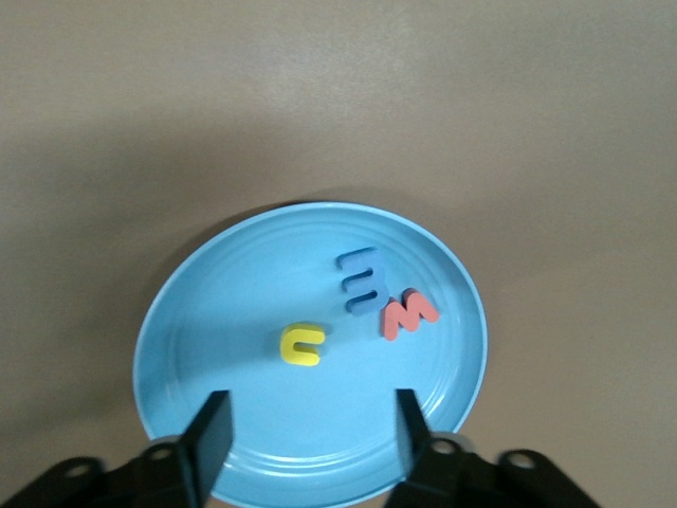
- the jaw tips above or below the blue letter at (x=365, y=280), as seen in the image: Below
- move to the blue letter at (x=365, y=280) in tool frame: Right 25mm / up 37mm / forward 76mm
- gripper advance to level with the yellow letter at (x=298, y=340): 69mm
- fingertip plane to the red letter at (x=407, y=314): 80mm
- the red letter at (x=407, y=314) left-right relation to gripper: Right
